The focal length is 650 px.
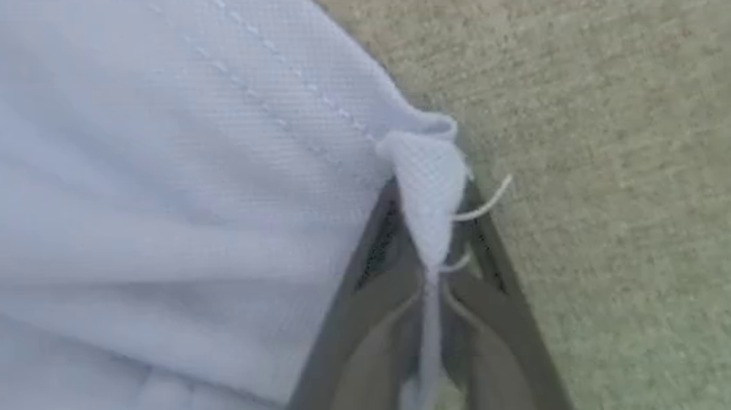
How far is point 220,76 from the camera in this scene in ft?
0.309

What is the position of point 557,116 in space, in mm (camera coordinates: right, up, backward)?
(27, 12, -89)

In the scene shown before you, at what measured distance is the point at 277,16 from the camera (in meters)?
0.092

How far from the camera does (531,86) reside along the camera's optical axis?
0.089 meters

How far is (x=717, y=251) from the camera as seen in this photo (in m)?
0.087

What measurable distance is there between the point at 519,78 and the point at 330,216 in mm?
34

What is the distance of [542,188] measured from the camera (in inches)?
3.60

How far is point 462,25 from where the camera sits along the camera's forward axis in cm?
8.9

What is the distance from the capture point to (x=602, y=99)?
3.43 inches

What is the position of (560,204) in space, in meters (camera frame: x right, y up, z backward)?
(0.028, 0.000, -0.091)

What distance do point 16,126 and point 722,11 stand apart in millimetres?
106

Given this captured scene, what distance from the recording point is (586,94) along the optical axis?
87mm

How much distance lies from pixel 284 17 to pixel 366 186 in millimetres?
27

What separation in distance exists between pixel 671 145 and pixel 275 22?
0.190 ft

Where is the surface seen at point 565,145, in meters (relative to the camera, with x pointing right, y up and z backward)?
(0.028, 0.008, -0.089)

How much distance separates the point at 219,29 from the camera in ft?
0.306
